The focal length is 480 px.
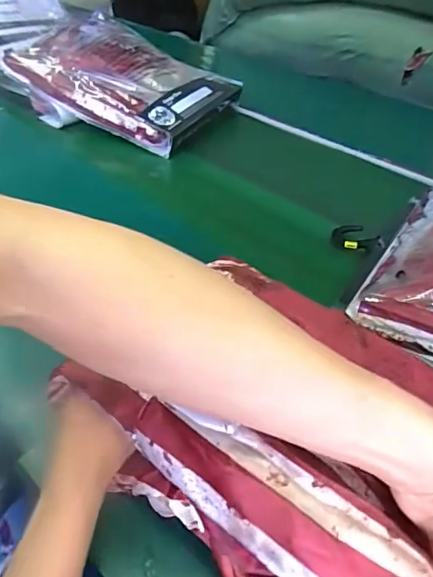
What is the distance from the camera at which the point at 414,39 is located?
1.467 m

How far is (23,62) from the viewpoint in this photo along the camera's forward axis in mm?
939

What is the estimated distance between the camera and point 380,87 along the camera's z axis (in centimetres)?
151.1

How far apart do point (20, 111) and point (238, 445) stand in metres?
0.993

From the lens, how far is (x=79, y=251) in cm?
24.4

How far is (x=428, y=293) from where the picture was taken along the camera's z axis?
1.690 ft

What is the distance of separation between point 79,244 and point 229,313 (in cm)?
8.5

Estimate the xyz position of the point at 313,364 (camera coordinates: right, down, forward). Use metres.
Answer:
(0.052, 0.041, 0.254)

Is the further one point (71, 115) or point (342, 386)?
point (71, 115)

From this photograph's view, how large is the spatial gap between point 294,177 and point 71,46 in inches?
21.24

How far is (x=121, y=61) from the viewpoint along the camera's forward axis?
93.1cm

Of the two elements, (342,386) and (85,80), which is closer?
(342,386)

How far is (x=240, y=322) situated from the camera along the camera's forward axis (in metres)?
0.247

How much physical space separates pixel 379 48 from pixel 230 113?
0.791 metres

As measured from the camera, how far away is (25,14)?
120.3 centimetres

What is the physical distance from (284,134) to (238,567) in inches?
34.51

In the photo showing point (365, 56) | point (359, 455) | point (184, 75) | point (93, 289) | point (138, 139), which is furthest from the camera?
point (365, 56)

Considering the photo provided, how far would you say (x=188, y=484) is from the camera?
30.3cm

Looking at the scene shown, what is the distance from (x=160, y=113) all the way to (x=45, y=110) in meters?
0.265

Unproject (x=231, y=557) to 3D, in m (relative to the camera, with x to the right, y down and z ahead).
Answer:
(0.010, 0.176, 0.316)

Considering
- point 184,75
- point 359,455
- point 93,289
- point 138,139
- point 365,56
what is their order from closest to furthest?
point 93,289
point 359,455
point 138,139
point 184,75
point 365,56

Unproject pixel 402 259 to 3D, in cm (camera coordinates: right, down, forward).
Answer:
(22.7, -3.5, 58.2)

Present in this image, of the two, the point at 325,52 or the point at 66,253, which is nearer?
the point at 66,253
